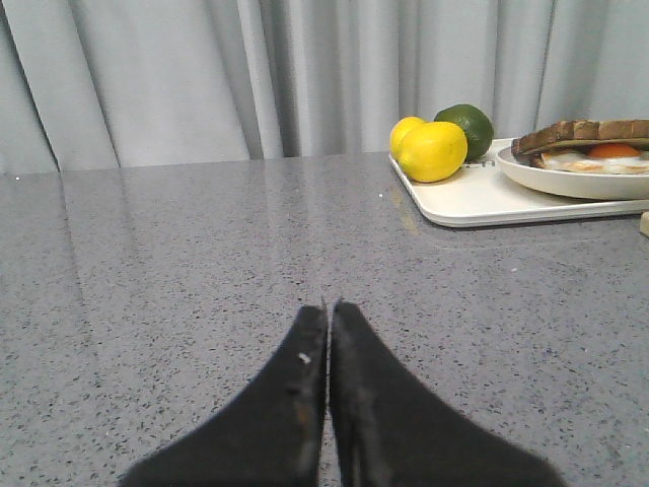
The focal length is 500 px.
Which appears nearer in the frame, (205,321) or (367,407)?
(367,407)

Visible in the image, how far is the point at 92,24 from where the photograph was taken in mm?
644

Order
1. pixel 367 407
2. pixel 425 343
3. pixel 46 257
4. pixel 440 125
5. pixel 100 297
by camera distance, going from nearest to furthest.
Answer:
pixel 367 407 → pixel 425 343 → pixel 100 297 → pixel 46 257 → pixel 440 125

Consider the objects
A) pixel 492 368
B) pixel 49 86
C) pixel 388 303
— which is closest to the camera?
pixel 492 368

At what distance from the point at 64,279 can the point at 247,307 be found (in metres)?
0.169

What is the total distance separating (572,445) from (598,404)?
0.031 metres

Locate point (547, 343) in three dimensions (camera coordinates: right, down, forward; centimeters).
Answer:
(11.7, 6.4, 26.3)

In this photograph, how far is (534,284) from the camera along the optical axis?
0.323 m

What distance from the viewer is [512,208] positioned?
0.450 meters

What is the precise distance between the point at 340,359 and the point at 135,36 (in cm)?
66.1

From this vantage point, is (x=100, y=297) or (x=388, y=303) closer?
(x=388, y=303)

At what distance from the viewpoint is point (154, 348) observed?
29.0cm

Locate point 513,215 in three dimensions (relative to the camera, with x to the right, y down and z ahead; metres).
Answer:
(0.155, -0.004, 0.410)

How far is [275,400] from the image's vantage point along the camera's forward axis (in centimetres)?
7.7

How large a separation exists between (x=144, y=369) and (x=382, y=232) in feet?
0.734

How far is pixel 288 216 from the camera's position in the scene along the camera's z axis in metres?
0.484

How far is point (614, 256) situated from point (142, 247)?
1.235 ft

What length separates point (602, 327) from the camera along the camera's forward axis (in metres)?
0.273

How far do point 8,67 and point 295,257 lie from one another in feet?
1.709

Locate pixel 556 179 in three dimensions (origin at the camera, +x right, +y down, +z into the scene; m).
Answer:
(0.198, -0.036, 0.429)

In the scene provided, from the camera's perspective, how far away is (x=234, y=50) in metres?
0.686

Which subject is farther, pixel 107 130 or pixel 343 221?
pixel 107 130

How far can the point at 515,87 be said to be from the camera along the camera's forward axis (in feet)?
2.232
